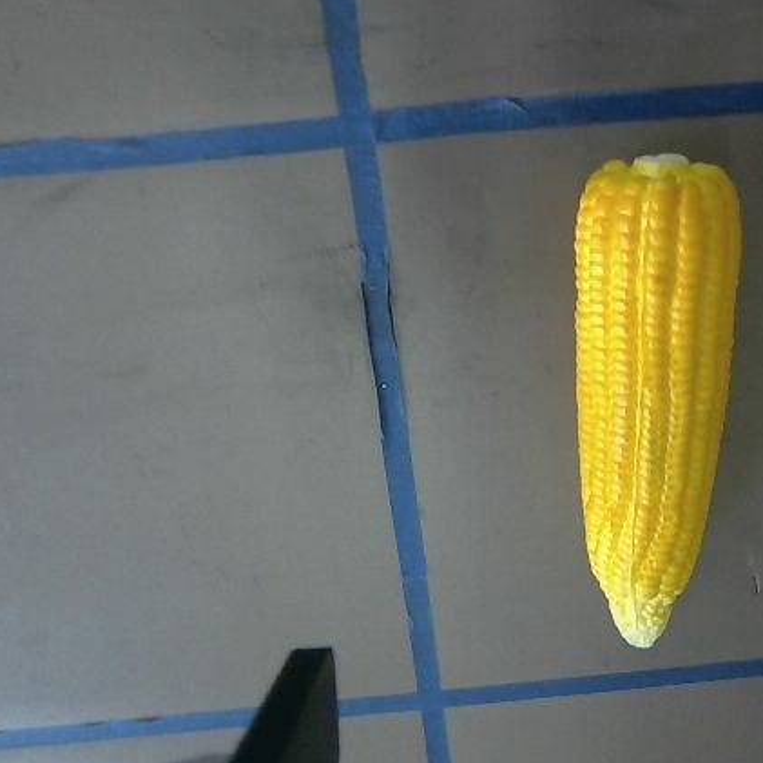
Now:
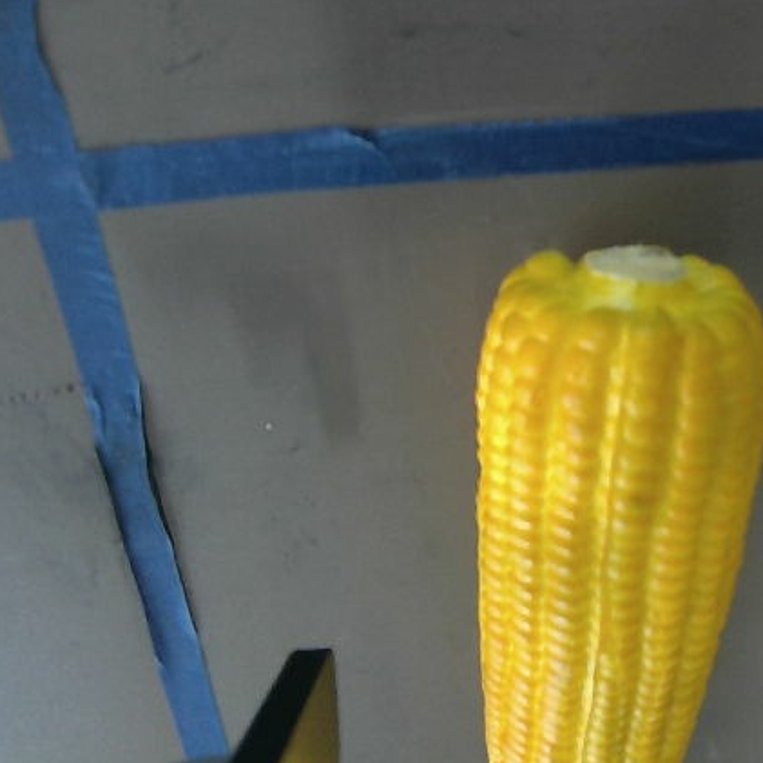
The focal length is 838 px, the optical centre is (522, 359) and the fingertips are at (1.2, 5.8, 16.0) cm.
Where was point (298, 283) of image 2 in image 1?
[476, 187]
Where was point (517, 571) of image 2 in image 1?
[596, 341]
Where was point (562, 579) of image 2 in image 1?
[621, 337]
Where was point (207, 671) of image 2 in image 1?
[408, 444]
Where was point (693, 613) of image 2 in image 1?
[700, 366]
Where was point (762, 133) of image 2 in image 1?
[746, 97]
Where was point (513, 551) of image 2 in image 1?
[594, 328]
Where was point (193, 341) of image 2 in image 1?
[418, 220]
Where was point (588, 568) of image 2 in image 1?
[634, 329]
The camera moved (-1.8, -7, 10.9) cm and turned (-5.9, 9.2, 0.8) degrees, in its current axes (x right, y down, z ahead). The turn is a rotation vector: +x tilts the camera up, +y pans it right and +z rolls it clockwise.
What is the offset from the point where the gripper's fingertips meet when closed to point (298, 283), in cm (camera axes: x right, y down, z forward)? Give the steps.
In image 1: (476, 187)
Lens distortion: small
With the camera's turn undone = (476, 187) rotated by (5.9, -9.2, -0.8) degrees = (332, 91)
Shift in y = 91 - 283 = -192 px
Pixels from centre = 91 - 359 = -268 px
Depth = (focal length * move down - pixels from centre * move ahead) / shift = (838 * (-7) - (-268) * 10.9) / (-192) = (-5866 - (-2921.2)) / (-192) = -2944.8 / (-192) = 15.3 cm
Right of the camera = (x - centre x) * depth / focal length = (298 - 522) * 15.3 / 838 = -4.1 cm
Down from the camera = (y - centre y) * depth / focal length = (283 - 359) * 15.3 / 838 = -1.4 cm
Offset = (right, down, depth) - fingertips = (-4.1, -1.4, 15.3) - (1.2, 5.8, 16.0) = (-5.3, -7.2, -0.7) cm
Between the fingers? no
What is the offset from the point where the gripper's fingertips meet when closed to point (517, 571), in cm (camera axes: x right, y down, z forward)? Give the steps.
In image 1: (596, 341)
Lens distortion: small
With the camera's turn undone = (596, 341) rotated by (5.9, -9.2, -0.8) degrees = (460, 254)
Shift in y = 254 - 571 = -317 px
Pixels from centre = 254 - 359 = -105 px
Depth = (focal length * move down - pixels from centre * move ahead) / shift = (838 * (-7) - (-105) * 10.9) / (-317) = (-5866 - (-1144.5)) / (-317) = -4721.5 / (-317) = 14.9 cm
Right of the camera = (x - centre x) * depth / focal length = (517 - 522) * 14.9 / 838 = -0.1 cm
Down from the camera = (y - centre y) * depth / focal length = (571 - 359) * 14.9 / 838 = 3.8 cm
Offset = (right, down, depth) - fingertips = (-0.1, 3.8, 14.9) - (1.2, 5.8, 16.0) = (-1.3, -2.0, -1.1) cm
Between the fingers? no
